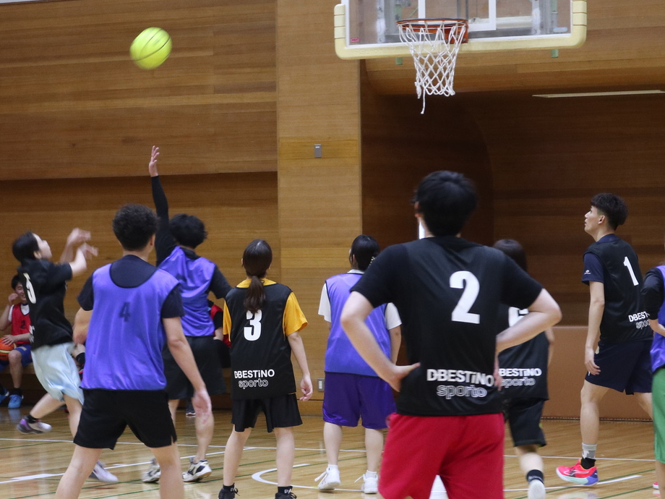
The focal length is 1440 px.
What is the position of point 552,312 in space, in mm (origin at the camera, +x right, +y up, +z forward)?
(805, -230, 5322)

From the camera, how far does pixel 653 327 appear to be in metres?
7.82

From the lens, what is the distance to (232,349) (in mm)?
8931

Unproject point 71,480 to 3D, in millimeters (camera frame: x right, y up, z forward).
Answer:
(-1263, -1119, 6902)

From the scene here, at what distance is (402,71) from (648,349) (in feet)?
18.6

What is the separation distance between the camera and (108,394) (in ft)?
22.3

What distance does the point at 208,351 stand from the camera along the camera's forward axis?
10353 millimetres

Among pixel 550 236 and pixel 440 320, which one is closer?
pixel 440 320

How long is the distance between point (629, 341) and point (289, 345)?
252 centimetres

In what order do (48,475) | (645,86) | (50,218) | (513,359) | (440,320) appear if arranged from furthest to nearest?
(50,218) → (645,86) → (48,475) → (513,359) → (440,320)

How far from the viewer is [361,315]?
5.09 meters

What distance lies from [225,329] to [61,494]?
10.4 ft

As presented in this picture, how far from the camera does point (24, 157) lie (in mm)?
17244

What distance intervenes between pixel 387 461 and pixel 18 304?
39.6ft

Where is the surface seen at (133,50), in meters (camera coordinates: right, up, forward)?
(-2.04, 2.03, 14.73)

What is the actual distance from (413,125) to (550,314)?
11.0 meters

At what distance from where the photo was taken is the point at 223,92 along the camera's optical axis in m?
16.4

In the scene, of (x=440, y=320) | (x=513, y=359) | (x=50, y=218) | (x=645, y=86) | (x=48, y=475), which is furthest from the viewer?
(x=50, y=218)

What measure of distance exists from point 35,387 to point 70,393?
288 inches

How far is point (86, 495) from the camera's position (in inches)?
389

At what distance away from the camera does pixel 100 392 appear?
6802 mm

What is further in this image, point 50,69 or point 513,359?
point 50,69

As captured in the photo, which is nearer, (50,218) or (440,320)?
(440,320)
